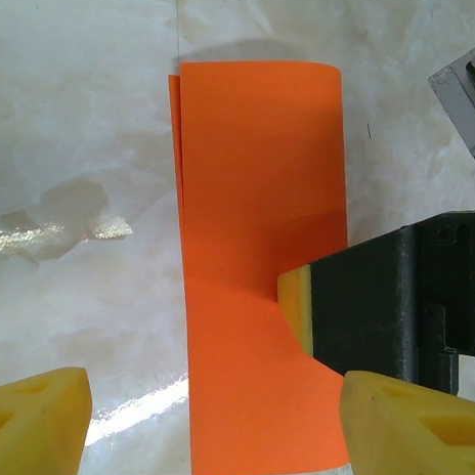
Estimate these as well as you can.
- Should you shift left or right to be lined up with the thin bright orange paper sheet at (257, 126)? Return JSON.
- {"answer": "right"}
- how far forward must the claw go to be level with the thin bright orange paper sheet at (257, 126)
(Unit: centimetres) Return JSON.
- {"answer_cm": 13.5}
